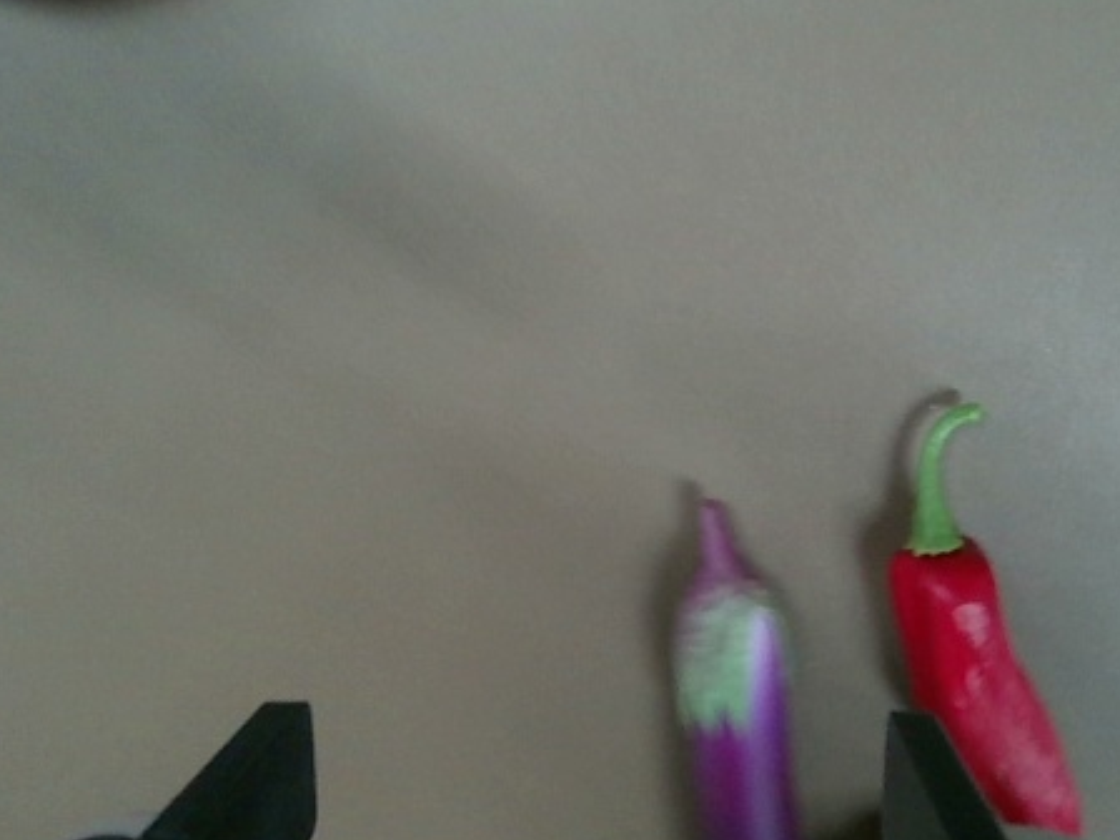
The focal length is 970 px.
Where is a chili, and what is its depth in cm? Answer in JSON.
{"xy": [980, 663], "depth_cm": 31.8}
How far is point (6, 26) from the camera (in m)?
0.31
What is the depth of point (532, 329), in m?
0.33
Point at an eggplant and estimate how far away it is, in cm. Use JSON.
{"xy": [742, 766], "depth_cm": 32.8}
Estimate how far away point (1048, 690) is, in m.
0.36
